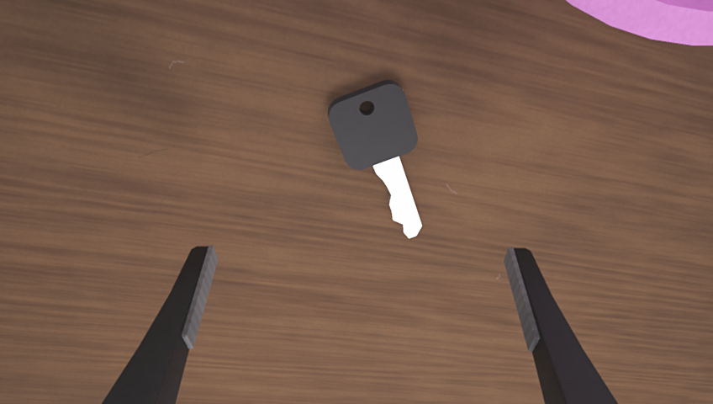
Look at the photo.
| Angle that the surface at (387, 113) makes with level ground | 0° |
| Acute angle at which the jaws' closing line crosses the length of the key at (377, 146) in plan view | 71° |
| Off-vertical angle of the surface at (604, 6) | 90° |
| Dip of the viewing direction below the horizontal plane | 57° |
